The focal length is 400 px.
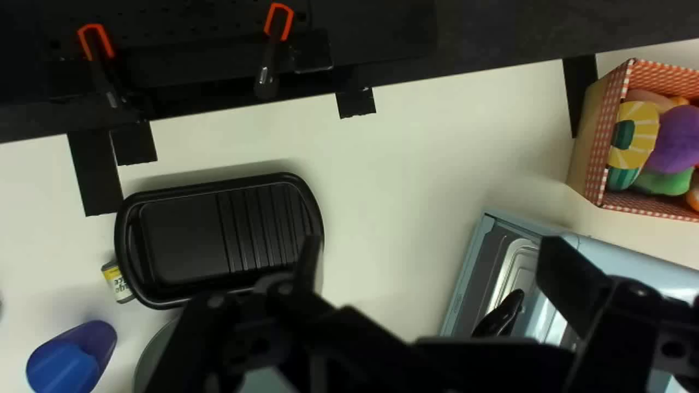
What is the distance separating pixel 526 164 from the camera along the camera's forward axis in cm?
57.8

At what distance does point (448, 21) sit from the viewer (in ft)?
1.785

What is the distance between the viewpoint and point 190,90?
0.518 meters

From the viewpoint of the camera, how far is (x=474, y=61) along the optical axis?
554 millimetres

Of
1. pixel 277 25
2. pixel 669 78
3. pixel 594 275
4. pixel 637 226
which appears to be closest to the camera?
pixel 594 275

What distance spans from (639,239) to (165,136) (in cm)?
70.5

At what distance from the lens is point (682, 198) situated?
549 mm

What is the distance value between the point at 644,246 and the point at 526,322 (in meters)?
0.364

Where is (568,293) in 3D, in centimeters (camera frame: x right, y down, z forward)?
(7.4, 3.3, 13.7)

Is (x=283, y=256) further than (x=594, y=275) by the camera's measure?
Yes

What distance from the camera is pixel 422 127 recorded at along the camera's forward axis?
1.820 ft

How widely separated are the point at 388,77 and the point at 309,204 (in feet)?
0.659

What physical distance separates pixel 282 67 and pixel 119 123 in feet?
0.721

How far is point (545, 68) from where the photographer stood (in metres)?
0.562

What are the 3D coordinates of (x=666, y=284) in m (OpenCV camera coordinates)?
(0.310, 0.086, 0.394)

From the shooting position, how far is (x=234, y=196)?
0.535 m

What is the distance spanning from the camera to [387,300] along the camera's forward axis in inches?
22.98

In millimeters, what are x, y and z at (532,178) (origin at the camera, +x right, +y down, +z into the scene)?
(263, -27, 582)

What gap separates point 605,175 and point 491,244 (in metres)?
0.159

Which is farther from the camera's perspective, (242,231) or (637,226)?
(637,226)

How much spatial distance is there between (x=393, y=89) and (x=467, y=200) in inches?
7.41

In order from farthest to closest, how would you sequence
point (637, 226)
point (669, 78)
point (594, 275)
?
1. point (637, 226)
2. point (669, 78)
3. point (594, 275)
